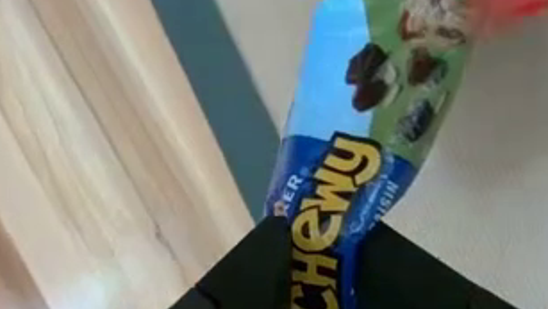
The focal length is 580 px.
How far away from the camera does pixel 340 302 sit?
0.10 m

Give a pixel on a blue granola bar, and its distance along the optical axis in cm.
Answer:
[359, 122], 9.7 cm

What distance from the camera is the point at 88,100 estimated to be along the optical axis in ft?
0.79

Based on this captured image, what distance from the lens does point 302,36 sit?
183 millimetres

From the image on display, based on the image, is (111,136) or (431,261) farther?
(111,136)

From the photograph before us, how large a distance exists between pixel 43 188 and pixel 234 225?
111 mm

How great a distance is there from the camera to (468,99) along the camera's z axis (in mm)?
162

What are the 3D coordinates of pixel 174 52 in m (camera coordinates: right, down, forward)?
(-0.037, -0.037, 0.212)

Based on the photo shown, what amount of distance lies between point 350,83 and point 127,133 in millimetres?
156

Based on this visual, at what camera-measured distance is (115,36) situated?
22.4cm

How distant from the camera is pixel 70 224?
27.3cm

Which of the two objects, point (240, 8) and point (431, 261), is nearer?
point (431, 261)

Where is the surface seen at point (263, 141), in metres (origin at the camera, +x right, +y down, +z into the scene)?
(-0.004, -0.004, 0.200)

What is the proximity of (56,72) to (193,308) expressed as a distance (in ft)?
0.67

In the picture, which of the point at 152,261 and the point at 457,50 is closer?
the point at 457,50

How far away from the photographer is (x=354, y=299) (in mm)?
95

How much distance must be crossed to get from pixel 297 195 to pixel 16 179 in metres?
0.23

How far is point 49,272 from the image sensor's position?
293 millimetres
